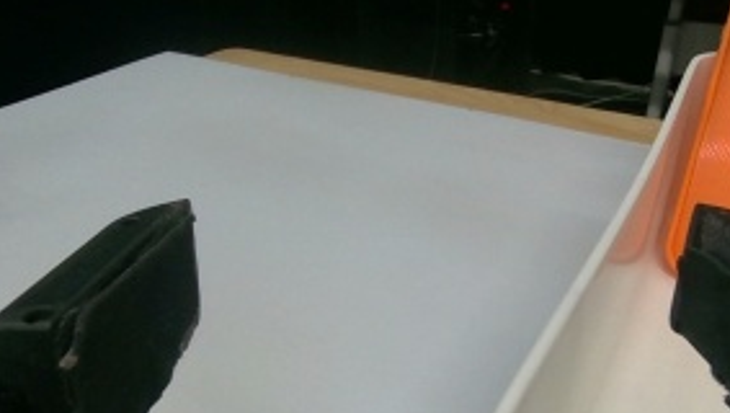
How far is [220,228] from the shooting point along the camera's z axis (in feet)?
1.105

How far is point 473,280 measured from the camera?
0.923 feet

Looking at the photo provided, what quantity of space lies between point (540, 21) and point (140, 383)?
6.615ft

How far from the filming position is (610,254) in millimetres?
150

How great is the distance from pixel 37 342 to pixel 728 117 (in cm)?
29.3

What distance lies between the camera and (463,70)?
1.770 metres

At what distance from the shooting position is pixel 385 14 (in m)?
1.581

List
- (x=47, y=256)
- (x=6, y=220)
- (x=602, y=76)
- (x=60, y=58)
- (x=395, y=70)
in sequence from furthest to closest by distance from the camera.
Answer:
(x=602, y=76) > (x=395, y=70) > (x=60, y=58) > (x=6, y=220) > (x=47, y=256)

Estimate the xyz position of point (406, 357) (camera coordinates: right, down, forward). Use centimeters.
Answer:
(1.8, 6.5, 24.1)

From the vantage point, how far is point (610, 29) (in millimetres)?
1804

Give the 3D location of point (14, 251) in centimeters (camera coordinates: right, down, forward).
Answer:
(-20.4, 2.6, 33.0)

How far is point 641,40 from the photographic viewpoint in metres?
1.767

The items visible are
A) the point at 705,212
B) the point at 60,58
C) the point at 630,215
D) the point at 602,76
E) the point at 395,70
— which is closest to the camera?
the point at 705,212

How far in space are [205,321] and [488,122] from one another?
0.274m

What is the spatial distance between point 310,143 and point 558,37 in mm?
1740

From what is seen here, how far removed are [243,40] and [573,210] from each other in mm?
1352

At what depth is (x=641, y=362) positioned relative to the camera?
8.83 inches

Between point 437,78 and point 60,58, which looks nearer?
point 60,58

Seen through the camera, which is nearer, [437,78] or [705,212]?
[705,212]

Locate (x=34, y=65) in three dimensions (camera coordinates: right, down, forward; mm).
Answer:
(-625, -267, 1069)

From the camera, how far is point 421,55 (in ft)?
5.327

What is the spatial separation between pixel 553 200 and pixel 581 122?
170 millimetres

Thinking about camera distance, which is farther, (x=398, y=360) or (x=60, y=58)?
(x=60, y=58)
